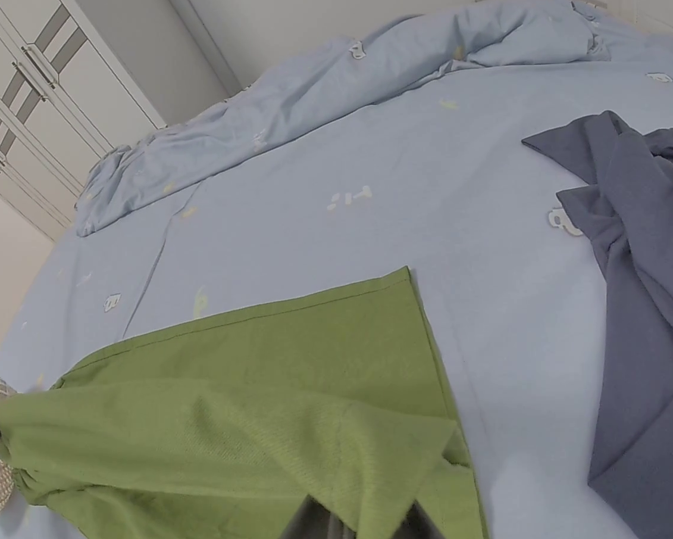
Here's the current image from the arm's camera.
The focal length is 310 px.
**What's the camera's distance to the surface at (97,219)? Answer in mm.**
About 730mm.

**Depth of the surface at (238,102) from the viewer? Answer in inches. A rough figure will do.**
About 25in.

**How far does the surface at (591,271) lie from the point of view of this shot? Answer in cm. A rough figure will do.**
About 18cm.

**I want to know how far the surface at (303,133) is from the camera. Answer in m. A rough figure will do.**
About 0.51m.

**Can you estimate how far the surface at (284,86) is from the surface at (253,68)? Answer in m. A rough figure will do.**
About 1.06m.

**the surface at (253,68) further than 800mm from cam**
Yes.

